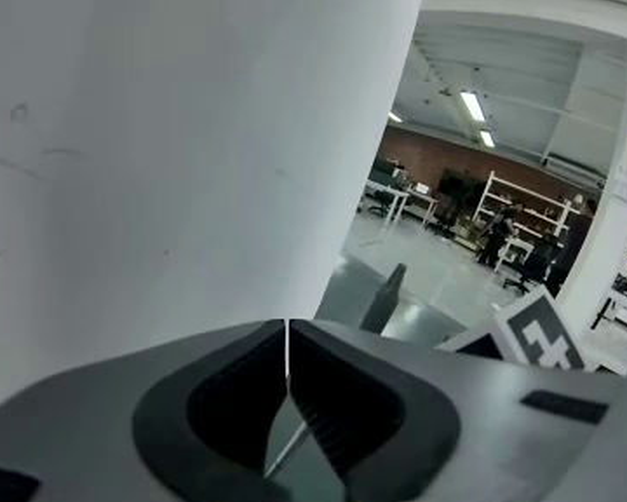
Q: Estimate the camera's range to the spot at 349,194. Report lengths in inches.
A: The spot at 349,194 sits about 14.8 in away.
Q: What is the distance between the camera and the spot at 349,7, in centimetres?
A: Somewhere near 20.4 cm.
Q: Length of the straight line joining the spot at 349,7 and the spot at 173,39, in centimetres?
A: It's about 19.6 cm.
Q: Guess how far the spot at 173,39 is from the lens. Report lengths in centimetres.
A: Roughly 12.4 cm from the viewpoint.
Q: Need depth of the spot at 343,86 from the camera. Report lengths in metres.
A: Approximately 0.260 m.
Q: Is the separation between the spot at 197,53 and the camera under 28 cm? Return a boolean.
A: True
